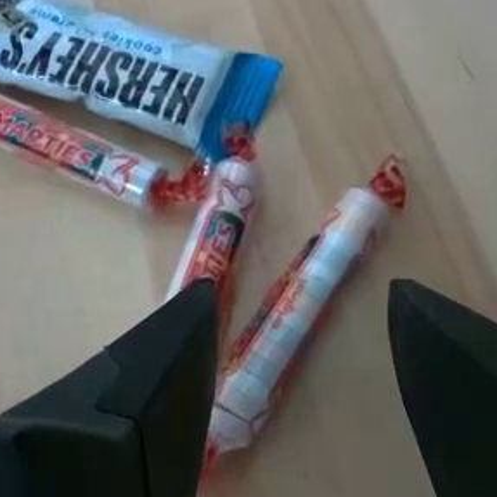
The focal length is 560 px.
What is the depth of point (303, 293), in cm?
12.2
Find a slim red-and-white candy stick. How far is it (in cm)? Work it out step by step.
Pixel: (277, 335)
Edge pixels: (208, 448), (393, 156)
Apparent span = √((393 − 208)² + (448 − 156)²) = 346 px
Physical span ≈ 7.9 cm
Distance = focal length × physical span / apparent span = 560 × 7.9 / 346 = 12.8 cm
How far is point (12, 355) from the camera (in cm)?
12.3
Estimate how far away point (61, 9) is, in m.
0.15
